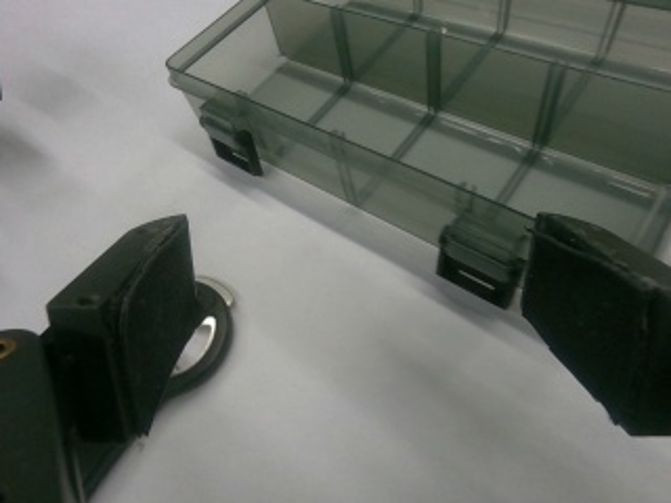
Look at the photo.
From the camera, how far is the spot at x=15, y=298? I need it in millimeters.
199

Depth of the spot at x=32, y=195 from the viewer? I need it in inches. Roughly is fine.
9

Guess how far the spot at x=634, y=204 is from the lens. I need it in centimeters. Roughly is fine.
17

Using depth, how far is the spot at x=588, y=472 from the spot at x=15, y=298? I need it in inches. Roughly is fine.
9

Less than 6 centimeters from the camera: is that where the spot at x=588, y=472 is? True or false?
False

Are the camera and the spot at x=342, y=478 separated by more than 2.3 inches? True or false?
True

